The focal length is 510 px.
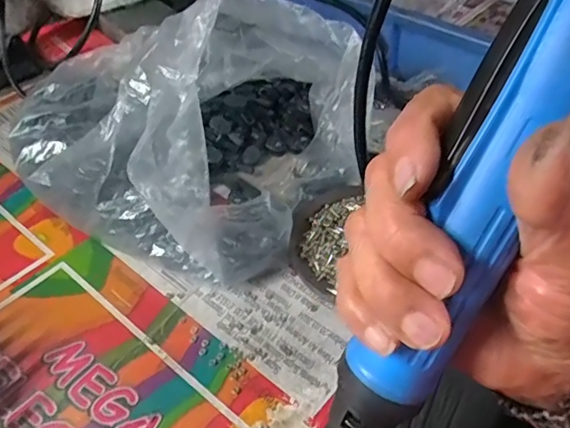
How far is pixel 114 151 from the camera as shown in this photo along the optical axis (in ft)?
1.158

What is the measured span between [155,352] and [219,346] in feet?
0.129

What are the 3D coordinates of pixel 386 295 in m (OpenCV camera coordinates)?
(0.031, 0.025, 0.156)

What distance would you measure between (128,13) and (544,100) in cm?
57.4

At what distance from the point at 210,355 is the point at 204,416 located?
0.038m

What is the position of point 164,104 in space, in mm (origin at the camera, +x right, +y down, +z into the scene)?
(-78, -71, 334)

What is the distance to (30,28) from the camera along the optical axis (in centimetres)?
62.5

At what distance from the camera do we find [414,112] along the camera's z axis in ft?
0.519

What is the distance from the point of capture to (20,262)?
1.233ft

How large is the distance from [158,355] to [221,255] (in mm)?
73

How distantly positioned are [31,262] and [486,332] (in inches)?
12.60

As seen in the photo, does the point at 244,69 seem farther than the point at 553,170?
Yes

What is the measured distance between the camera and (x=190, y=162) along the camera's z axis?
34.7cm

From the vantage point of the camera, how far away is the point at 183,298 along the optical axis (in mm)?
348

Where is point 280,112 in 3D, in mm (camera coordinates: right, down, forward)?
(-4, -94, 477)

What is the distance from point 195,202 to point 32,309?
13.1cm

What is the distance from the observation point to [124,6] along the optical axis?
607 millimetres

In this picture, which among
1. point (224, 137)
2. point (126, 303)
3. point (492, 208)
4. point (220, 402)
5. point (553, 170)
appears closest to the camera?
point (553, 170)

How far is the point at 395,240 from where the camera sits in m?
0.153

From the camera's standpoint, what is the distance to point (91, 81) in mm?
457

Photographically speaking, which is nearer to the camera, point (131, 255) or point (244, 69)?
point (131, 255)

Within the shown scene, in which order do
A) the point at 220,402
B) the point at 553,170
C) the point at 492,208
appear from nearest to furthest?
the point at 553,170 → the point at 492,208 → the point at 220,402
